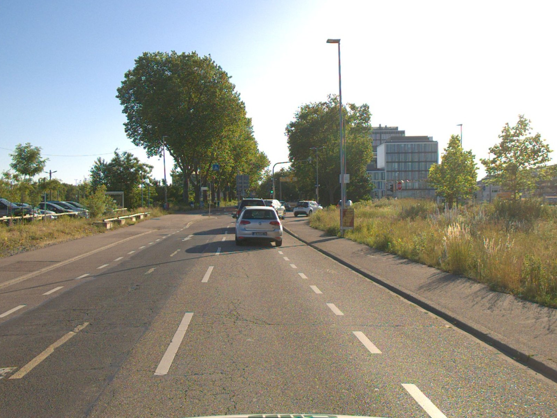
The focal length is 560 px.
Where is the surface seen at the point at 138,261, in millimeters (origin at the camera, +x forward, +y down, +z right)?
(16489, 1489, -4124)

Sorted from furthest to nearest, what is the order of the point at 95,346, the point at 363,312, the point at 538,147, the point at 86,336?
the point at 538,147, the point at 363,312, the point at 86,336, the point at 95,346

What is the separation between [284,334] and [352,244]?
588 inches

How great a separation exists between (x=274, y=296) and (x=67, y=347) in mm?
4115

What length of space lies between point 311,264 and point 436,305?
6585mm

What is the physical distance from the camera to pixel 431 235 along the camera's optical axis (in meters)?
18.1

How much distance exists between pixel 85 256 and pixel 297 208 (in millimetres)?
37024

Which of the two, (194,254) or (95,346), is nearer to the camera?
(95,346)

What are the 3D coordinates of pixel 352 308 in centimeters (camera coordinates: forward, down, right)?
(880, 148, 115)

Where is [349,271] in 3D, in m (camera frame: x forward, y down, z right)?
(14.09, 1.48, 1.77)

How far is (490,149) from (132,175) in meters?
43.1

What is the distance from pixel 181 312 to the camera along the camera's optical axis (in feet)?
27.0

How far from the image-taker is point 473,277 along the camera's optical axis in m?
11.6

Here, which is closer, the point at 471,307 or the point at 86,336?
the point at 86,336

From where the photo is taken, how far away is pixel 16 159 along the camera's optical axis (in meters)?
28.5

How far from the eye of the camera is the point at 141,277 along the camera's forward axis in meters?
12.5

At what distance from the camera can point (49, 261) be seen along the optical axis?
17275 millimetres

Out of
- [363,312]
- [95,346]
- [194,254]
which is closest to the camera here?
[95,346]

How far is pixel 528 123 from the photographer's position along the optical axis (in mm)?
29286

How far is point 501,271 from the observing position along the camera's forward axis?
35.0ft

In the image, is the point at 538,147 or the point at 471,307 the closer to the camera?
the point at 471,307

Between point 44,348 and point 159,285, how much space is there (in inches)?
188

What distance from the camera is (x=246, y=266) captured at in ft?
47.3
